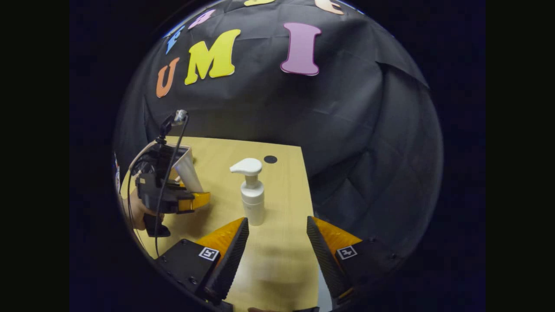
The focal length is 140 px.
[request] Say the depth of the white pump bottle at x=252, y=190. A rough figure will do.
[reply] ~267 millimetres
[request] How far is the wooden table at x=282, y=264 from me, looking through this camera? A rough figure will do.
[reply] ~259 millimetres
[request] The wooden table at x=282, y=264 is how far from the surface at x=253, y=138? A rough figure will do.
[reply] ~662 millimetres
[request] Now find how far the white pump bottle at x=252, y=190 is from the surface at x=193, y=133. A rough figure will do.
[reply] ~699 millimetres
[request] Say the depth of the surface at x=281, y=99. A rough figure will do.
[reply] ~592 millimetres
